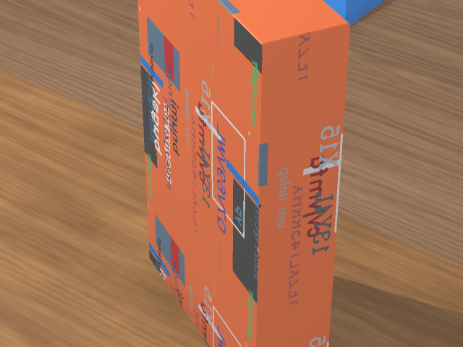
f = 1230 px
Could you estimate how far the point at [262, 118] is from the camera? Give it in inches. Answer in JSON.
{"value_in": 27.6}
Say the depth of the point at [452, 166]. Give it in inches. Answer in JSON.
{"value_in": 88.4}
Check whether the distance from the camera to the point at [136, 110] is below 200 inches. Answer in JSON.
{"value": true}
How much distance lies between the point at [3, 261] and the point at [136, 110], point to point? Give it in inches. Answer in JSON.
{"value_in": 56.2}
The point at [3, 261] and the point at [299, 288]: which one is nearer to the camera? Answer in JSON.
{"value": "point at [299, 288]"}
